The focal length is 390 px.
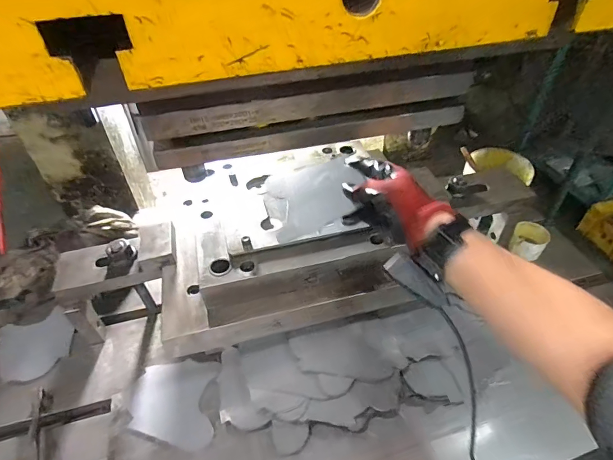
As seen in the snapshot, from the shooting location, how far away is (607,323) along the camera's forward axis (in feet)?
1.041

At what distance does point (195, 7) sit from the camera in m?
0.202

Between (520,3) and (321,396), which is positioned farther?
(321,396)

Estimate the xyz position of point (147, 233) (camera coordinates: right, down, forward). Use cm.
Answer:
(-24.5, 0.6, 59.5)

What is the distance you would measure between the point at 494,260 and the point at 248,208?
0.360 metres

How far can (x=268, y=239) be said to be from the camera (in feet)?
1.811

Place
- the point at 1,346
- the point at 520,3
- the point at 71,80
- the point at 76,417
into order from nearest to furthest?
the point at 71,80, the point at 520,3, the point at 76,417, the point at 1,346

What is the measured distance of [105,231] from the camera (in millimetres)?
726

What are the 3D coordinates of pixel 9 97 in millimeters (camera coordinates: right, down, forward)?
(-160, -72, 208)

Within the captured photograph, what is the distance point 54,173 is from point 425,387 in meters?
0.825

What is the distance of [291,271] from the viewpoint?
21.12 inches

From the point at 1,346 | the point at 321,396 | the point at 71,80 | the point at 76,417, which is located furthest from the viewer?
the point at 1,346

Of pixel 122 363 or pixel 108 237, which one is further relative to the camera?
pixel 108 237

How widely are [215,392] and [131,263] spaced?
23.7cm

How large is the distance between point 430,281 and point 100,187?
0.762m

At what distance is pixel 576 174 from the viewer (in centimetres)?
208.3

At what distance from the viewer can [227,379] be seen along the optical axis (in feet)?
1.965

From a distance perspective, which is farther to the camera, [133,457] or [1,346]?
[1,346]

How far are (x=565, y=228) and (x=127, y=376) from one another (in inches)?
85.64

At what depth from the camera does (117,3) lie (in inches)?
7.51

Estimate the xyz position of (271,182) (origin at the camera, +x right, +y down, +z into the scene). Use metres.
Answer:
(-0.052, -0.073, 0.583)

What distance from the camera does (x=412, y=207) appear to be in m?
0.425

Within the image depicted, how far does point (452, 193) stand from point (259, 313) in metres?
0.403
